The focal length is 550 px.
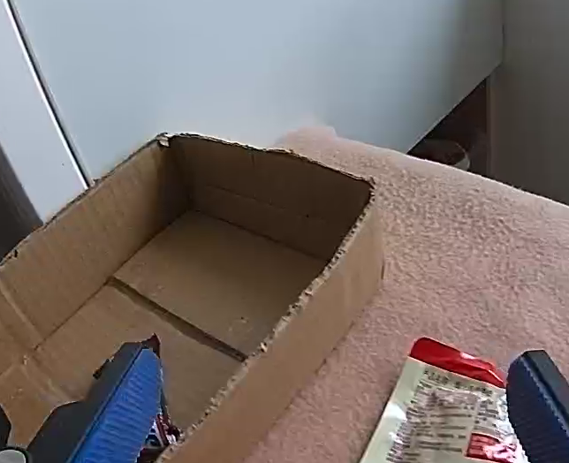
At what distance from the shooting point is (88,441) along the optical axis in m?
0.084

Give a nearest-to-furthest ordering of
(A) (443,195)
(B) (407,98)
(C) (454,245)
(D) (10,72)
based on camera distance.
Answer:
(D) (10,72) < (C) (454,245) < (A) (443,195) < (B) (407,98)

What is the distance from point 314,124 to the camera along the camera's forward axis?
0.481 metres

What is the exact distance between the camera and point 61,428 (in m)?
0.086

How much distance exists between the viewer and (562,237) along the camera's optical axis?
292 millimetres

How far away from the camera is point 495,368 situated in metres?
0.241

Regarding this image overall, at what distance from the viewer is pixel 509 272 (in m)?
0.286

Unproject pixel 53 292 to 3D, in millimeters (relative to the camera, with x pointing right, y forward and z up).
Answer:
(-143, 313, -38)

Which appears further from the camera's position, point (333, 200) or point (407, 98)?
point (407, 98)

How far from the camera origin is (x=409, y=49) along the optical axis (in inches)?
21.78

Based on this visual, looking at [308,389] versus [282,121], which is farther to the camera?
[282,121]

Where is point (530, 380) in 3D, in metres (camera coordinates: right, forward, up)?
(0.049, 0.099, -0.031)

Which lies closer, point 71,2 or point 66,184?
point 71,2

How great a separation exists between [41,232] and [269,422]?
0.172m

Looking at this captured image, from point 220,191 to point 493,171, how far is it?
66.4 cm

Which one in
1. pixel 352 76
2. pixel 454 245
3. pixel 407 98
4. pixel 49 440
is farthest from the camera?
pixel 407 98

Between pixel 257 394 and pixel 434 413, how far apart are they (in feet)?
0.265

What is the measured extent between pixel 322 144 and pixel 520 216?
169 millimetres

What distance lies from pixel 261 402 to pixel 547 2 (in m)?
0.670

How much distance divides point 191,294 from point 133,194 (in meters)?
0.079

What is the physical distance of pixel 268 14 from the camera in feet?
1.295

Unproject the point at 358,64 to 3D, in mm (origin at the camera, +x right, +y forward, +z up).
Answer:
(69, 498, 159)

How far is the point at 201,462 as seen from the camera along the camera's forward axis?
0.647 ft
